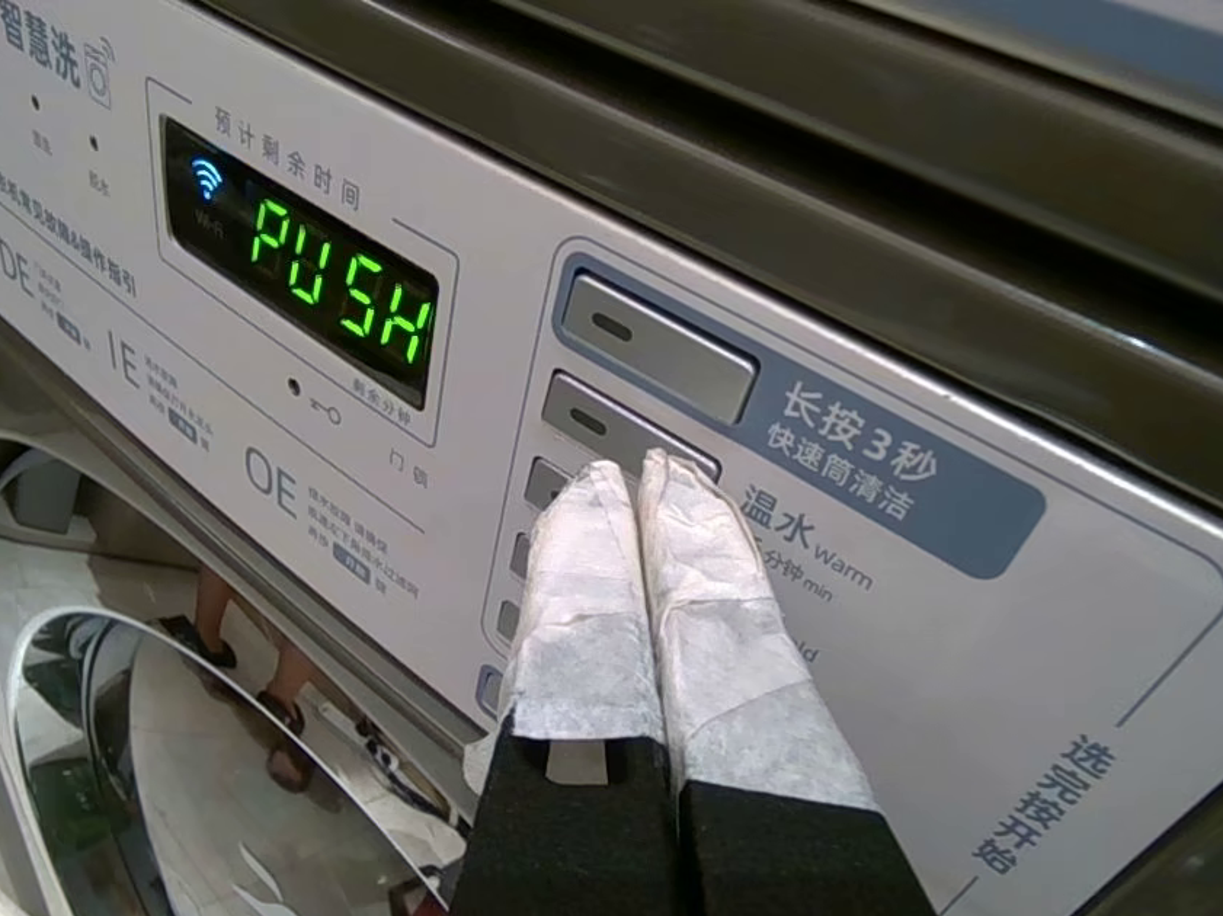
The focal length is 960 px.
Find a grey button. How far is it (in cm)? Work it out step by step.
Position in the image: (614, 322)
Endpoints: (568, 300), (748, 395)
Apparent size = √((748 − 568)² + (395 − 300)²) = 204 px
Actual size ≈ 3.0 cm
Depth = focal length × actual size / apparent size = 960 × 3.0 / 204 = 14.1 cm
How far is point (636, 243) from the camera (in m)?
0.127
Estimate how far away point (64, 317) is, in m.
0.230
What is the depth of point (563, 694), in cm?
9.1
